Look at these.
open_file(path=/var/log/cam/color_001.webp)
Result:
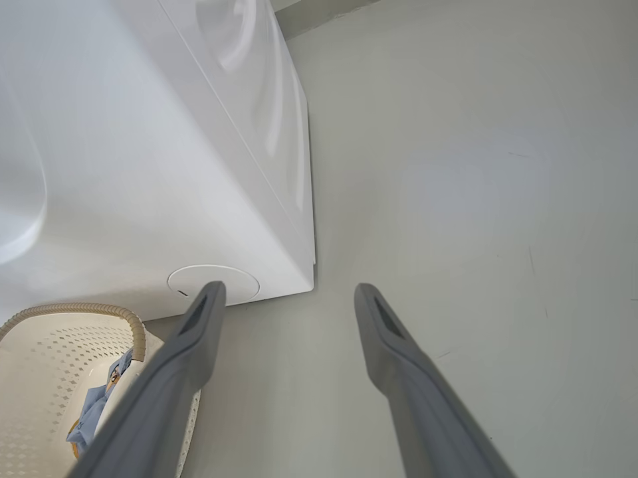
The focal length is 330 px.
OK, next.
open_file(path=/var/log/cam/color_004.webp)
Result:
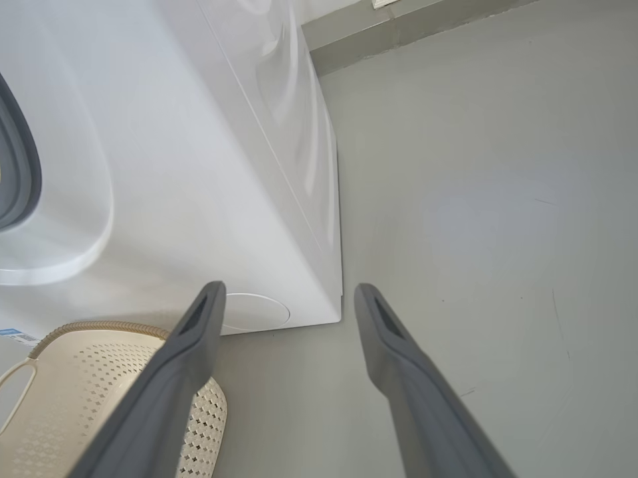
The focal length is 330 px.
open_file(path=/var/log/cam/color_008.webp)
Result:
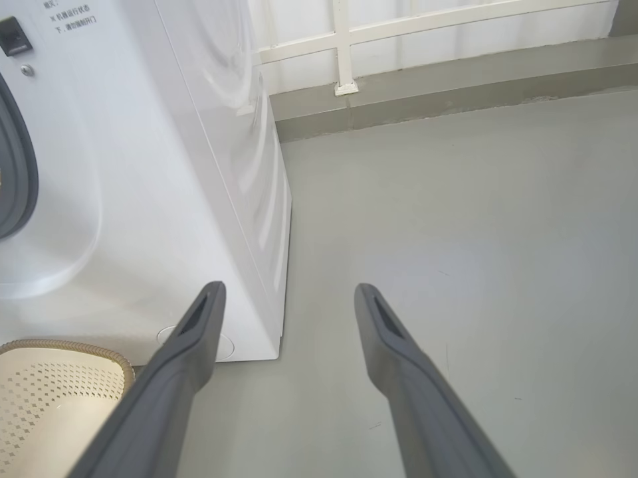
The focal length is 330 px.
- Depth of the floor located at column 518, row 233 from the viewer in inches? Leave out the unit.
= 24.0
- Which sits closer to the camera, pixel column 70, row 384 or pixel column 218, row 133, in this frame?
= pixel column 218, row 133
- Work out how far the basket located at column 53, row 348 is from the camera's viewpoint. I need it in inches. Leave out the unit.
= 16.0
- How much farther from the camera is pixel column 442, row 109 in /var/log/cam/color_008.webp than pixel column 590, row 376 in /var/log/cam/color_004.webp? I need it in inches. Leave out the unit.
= 23.6
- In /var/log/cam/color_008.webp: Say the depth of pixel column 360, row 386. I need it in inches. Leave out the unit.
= 17.8
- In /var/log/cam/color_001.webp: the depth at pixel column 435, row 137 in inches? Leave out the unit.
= 19.6
